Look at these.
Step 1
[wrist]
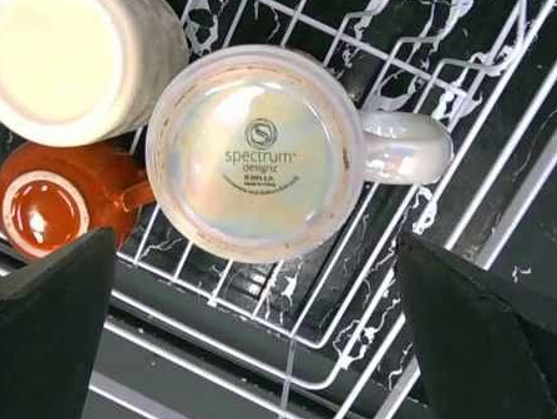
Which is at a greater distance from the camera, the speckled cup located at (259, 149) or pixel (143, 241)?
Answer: pixel (143, 241)
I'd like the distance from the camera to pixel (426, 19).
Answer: 11.5 inches
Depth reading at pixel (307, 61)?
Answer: 6.9 inches
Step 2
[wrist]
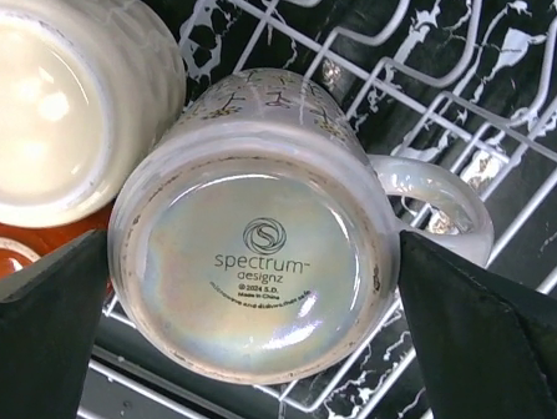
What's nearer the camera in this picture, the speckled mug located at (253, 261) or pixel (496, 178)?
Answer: the speckled mug located at (253, 261)
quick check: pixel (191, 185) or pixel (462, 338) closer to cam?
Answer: pixel (462, 338)
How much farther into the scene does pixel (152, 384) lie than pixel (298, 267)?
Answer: 7.6 inches
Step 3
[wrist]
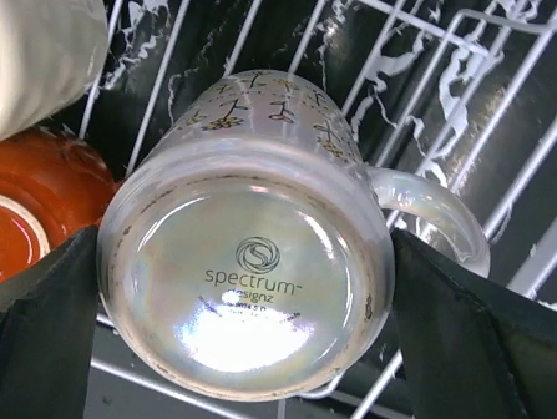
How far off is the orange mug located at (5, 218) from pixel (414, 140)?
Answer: 8.1 inches
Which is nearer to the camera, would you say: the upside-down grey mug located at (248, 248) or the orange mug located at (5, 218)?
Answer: the upside-down grey mug
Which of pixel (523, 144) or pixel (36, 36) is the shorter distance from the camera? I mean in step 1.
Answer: pixel (36, 36)
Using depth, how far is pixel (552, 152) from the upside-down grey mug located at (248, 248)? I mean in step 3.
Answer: 8.5 inches
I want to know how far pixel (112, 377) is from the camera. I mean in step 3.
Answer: 13.4 inches
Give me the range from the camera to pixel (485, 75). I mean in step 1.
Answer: 11.7 inches
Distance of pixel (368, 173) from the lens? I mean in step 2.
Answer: 5.3 inches
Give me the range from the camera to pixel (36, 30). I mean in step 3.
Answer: 6.2 inches
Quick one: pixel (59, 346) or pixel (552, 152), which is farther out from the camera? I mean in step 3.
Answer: pixel (552, 152)
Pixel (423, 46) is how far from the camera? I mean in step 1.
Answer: 11.7 inches
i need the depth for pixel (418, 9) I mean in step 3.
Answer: 9.4 inches
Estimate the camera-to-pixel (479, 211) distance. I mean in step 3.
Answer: 11.2 inches
